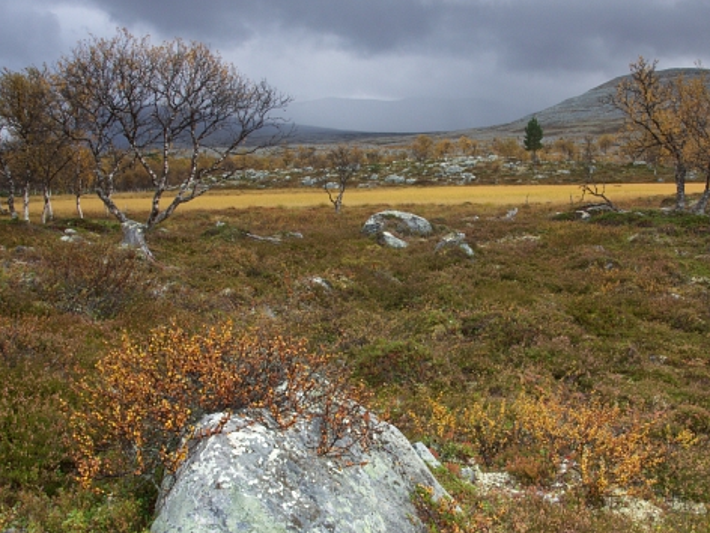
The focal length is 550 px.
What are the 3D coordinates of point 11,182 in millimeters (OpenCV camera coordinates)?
(-25547, -6199, 44774)

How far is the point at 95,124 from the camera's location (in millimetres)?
28702

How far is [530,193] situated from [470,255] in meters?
47.1

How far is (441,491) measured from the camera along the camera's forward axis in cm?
735

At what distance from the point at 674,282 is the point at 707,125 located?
23.9 metres

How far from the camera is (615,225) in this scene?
3508cm

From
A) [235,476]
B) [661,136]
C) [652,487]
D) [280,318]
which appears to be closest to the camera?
[235,476]

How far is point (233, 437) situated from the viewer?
247 inches

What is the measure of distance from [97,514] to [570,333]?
14237 millimetres

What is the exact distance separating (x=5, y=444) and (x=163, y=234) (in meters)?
26.3

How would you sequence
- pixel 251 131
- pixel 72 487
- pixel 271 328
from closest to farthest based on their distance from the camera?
pixel 72 487, pixel 271 328, pixel 251 131

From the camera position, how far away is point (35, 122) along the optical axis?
140ft

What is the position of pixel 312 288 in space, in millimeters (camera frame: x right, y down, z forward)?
(-1591, 882, 22050)

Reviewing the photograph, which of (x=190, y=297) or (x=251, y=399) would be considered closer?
(x=251, y=399)

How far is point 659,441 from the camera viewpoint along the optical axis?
33.2ft

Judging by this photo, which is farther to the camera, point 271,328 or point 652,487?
point 271,328

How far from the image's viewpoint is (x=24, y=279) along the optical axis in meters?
16.4

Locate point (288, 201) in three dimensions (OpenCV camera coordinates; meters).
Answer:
(-8.01, -8.07, 70.53)

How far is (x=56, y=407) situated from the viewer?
8.44m

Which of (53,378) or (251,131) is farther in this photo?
(251,131)

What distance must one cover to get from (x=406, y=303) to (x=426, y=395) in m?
8.31

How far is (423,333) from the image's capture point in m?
17.4

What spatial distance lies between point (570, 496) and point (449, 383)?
18.6 ft
